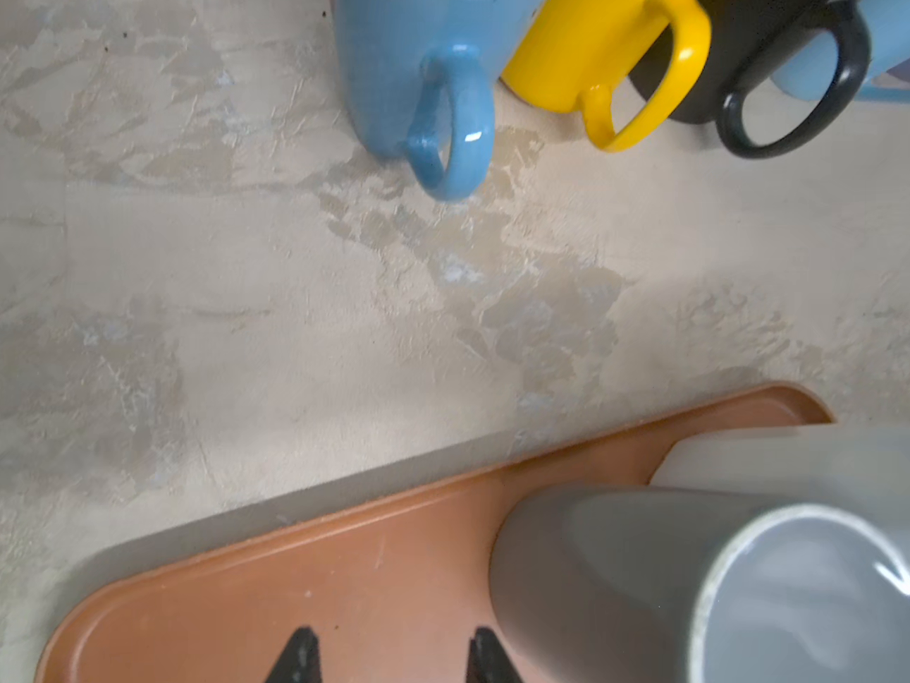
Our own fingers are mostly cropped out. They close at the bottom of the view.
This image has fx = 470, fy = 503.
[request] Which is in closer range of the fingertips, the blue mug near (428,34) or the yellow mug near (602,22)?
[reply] blue mug
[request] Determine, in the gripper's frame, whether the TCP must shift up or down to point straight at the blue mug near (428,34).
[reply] up
